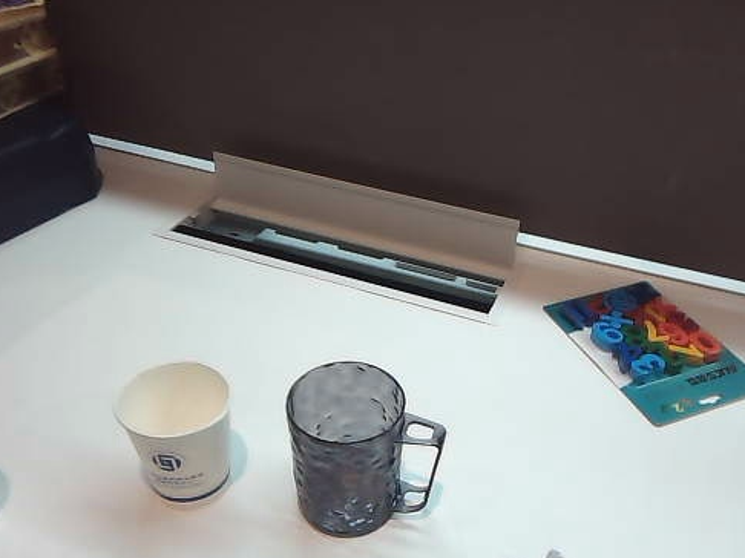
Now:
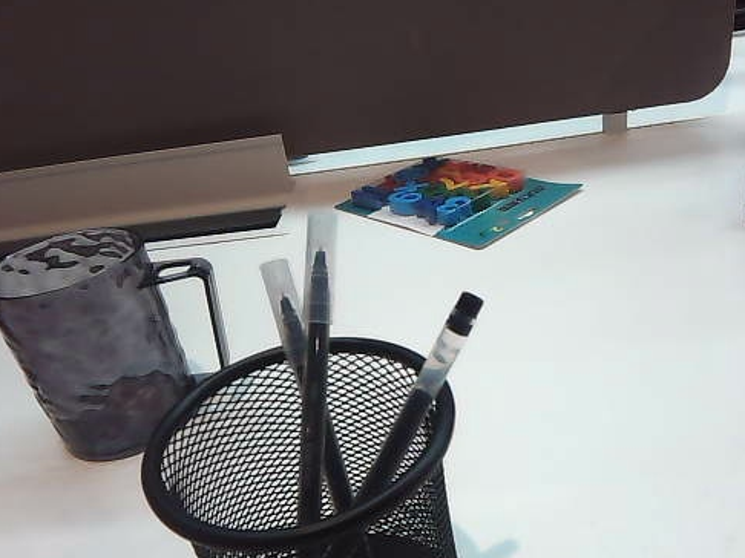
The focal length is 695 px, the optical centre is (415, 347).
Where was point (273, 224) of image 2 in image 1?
[487, 308]
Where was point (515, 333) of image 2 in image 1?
[659, 547]
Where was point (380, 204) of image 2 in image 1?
[583, 323]
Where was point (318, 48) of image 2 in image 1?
[581, 160]
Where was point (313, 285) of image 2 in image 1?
out of view
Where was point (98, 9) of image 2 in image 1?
[407, 70]
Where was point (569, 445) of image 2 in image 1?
out of view
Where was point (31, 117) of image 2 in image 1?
[319, 129]
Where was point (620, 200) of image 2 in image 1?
out of view
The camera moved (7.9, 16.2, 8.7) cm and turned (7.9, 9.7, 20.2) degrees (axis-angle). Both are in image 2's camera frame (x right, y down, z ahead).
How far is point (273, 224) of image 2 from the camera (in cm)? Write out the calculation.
Match in image 1: (487, 308)
Lens distortion: small
Corrected for the turn = (487, 308) rotated by (-7.9, -9.7, -20.2) degrees = (370, 400)
Parallax in y = 400 − 224 = 176 px
Pixels from centre = 400 − 347 = 53 px
Depth = (focal length × move down − pixels from centre × move ahead) / parallax = (695 × 16.2 − 53 × 8.7) / 176 = (11259 − 461.1) / 176 = 10797.9 / 176 = 61.4 cm
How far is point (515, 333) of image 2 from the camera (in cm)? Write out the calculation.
Match in image 1: (659, 547)
Lens distortion: small
Corrected for the turn = (659, 547) rotated by (-7.9, -9.7, -20.2) degrees = (611, 563)
Parallax in y = 563 − 333 = 230 px
Pixels from centre = 563 − 347 = 216 px
Depth = (focal length × move down − pixels from centre × move ahead) / parallax = (695 × 16.2 − 216 × 8.7) / 230 = (11259 − 1879.2) / 230 = 9379.8 / 230 = 40.8 cm
